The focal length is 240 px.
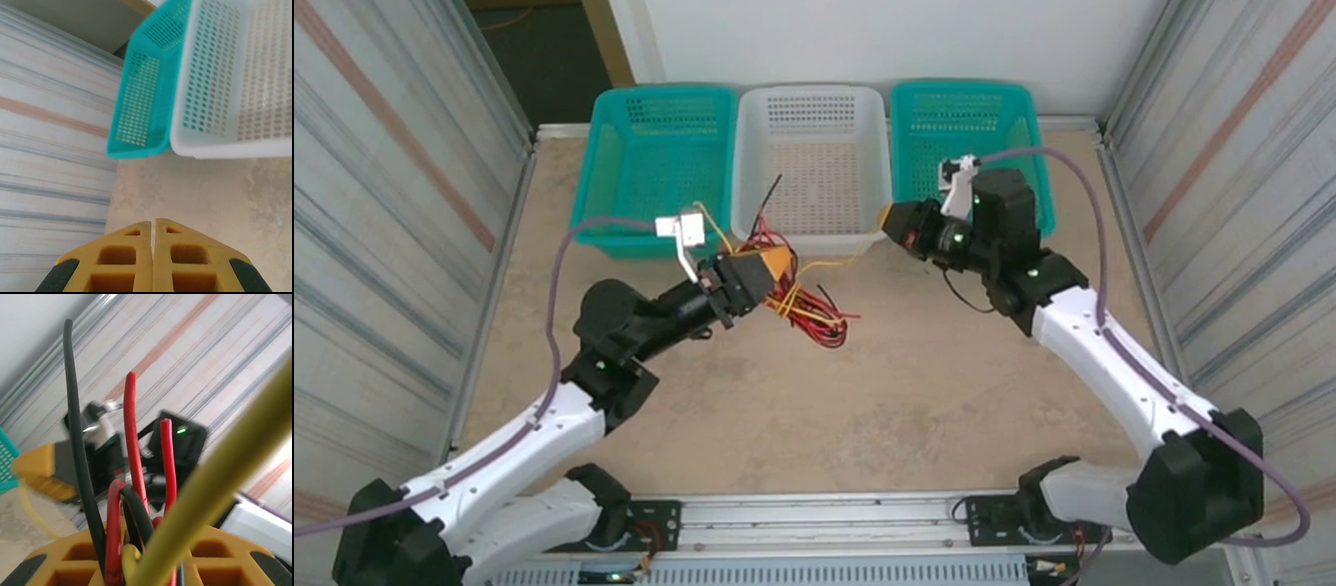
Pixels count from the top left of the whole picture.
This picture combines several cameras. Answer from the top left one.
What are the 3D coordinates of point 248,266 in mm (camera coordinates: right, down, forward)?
(26, 31, 60)

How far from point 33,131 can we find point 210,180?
0.55 m

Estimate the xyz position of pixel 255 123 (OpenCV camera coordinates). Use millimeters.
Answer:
(170, -35, 366)

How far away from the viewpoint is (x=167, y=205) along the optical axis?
511 millimetres

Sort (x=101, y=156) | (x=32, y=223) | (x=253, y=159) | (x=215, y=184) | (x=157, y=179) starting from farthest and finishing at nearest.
(x=101, y=156) → (x=32, y=223) → (x=157, y=179) → (x=215, y=184) → (x=253, y=159)

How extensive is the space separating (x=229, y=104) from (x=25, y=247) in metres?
0.67

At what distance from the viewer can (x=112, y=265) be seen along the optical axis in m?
0.06

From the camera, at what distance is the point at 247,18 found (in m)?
0.43

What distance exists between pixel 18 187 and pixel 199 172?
1.737 feet

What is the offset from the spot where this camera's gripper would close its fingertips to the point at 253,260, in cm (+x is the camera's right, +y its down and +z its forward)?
(14.4, 12.4, 22.9)

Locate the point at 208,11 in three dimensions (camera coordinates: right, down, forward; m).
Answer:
(0.111, -0.240, 0.420)

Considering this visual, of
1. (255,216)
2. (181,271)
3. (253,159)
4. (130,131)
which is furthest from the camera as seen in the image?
(130,131)

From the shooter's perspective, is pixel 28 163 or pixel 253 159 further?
pixel 28 163

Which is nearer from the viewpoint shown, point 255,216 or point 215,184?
point 255,216

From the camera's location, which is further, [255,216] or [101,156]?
[101,156]

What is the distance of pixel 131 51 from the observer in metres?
0.65

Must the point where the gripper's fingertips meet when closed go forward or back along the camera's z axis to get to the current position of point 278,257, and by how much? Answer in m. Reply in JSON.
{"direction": "forward", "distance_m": 0.202}

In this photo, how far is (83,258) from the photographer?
65 mm

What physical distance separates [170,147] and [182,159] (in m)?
0.12

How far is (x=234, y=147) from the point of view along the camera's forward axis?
26.6 centimetres

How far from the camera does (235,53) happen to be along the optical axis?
0.42m

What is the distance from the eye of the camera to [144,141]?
63.1 centimetres

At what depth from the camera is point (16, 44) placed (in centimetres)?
70.5

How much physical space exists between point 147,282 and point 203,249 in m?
0.02

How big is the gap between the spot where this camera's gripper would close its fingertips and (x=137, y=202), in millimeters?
537

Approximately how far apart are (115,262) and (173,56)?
0.63 m

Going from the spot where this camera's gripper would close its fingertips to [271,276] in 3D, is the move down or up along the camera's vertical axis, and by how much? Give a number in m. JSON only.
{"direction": "down", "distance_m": 0.132}
